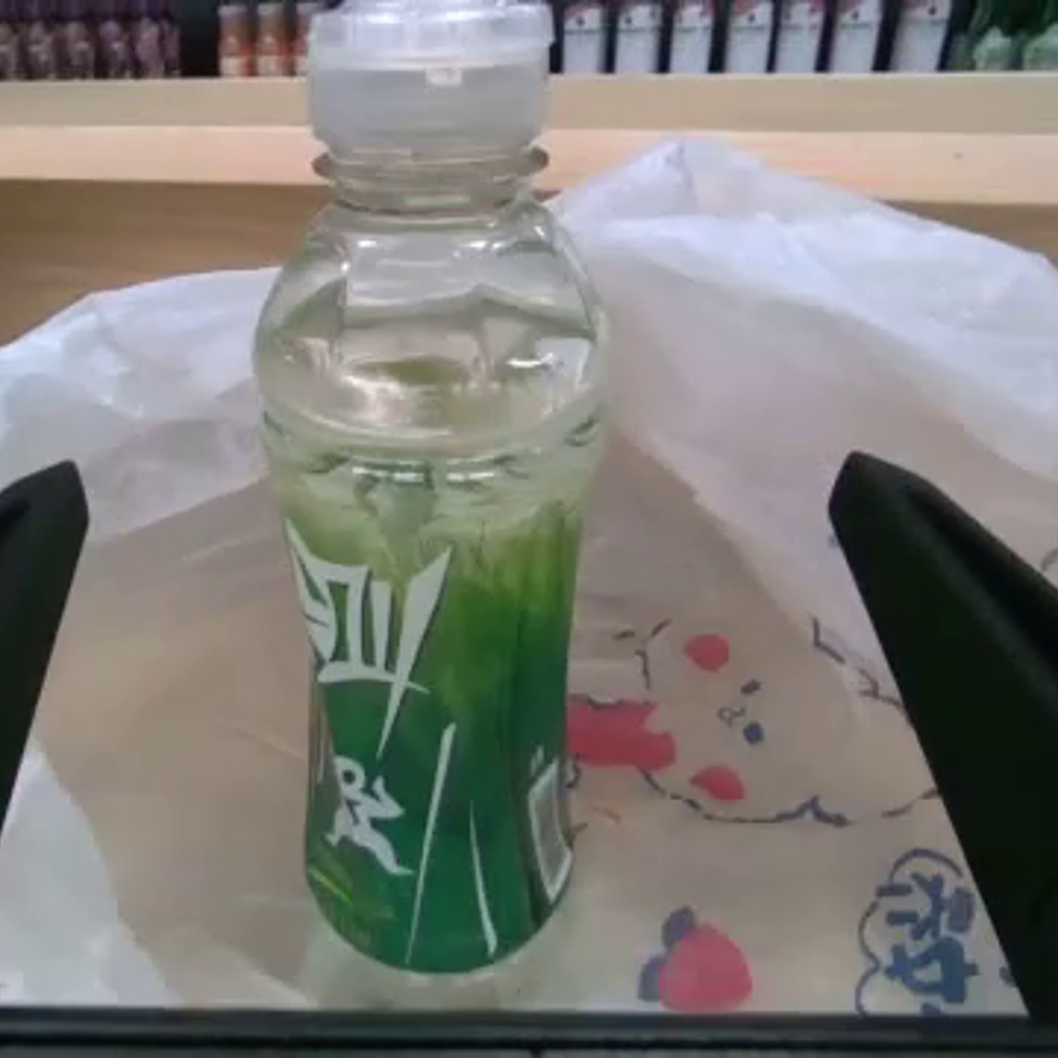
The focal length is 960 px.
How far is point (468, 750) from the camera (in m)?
0.202
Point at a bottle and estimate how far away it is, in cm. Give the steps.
Position in the image: (424, 504)
Edges: (274, 490), (586, 490)
Apparent span = 586 − 274 = 312 px
Real span ≈ 5.8 cm
Depth = focal length × real span / apparent span = 960 × 5.8 / 312 = 17.8 cm
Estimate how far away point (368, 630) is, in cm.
18.6
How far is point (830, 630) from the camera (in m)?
0.299
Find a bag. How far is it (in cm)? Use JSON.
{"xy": [988, 442], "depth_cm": 23.4}
